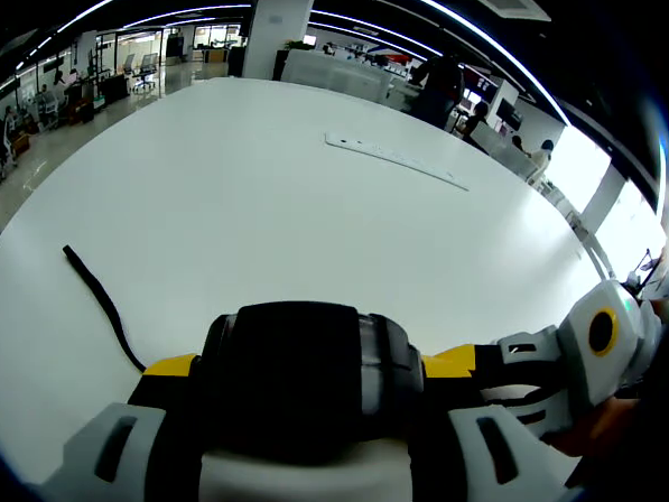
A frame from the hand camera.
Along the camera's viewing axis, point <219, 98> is 0.434 m out.
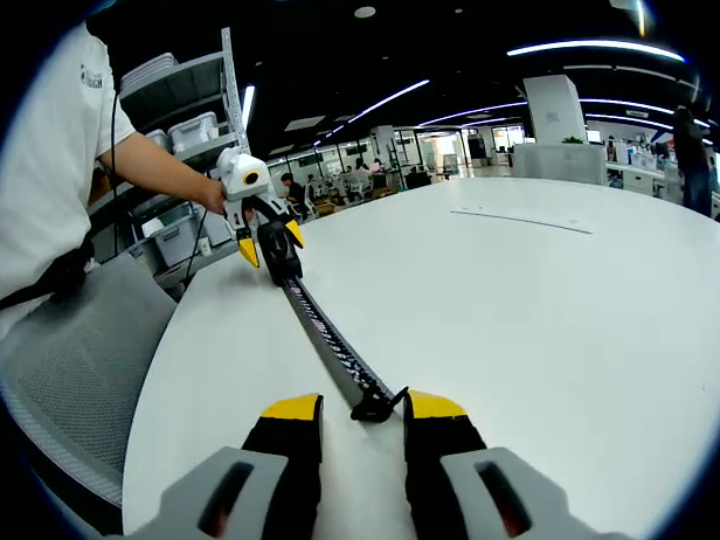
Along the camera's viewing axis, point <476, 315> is 0.175 m out.
